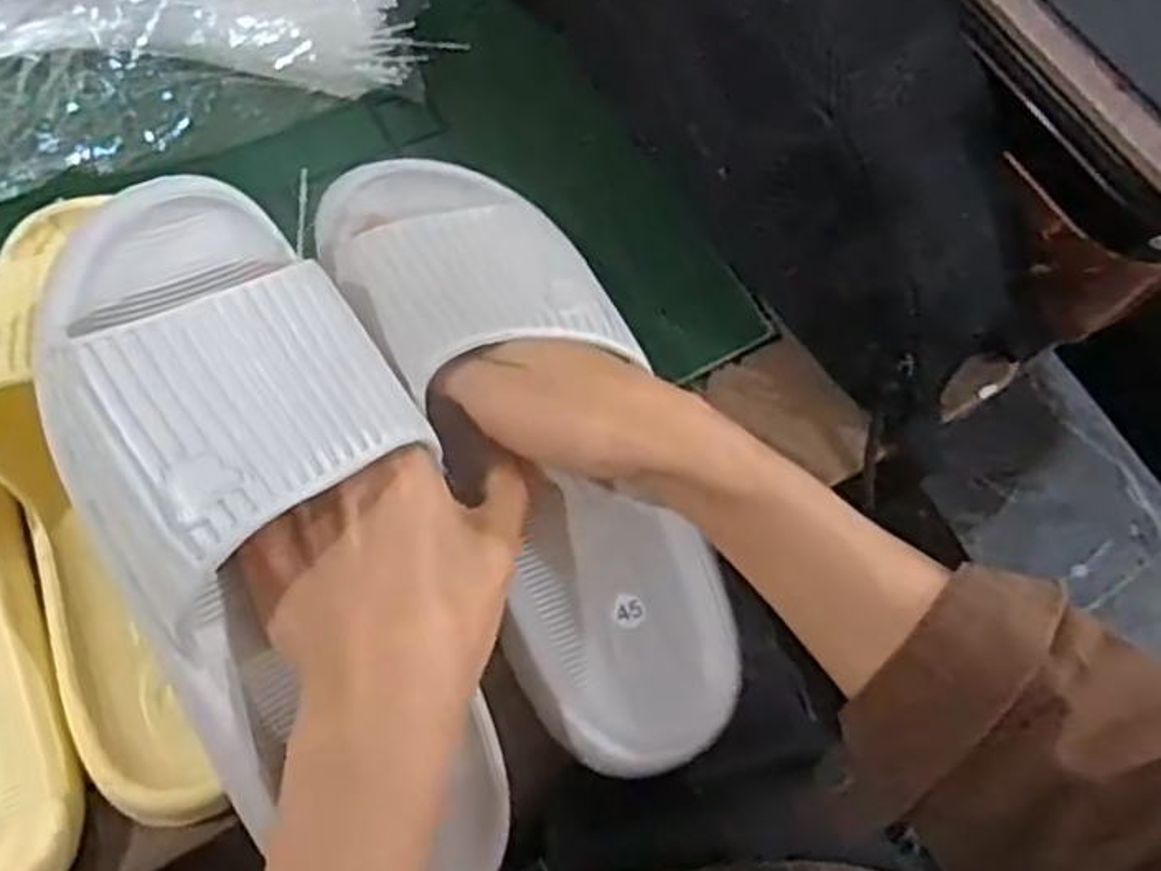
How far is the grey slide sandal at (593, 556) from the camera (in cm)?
39.3
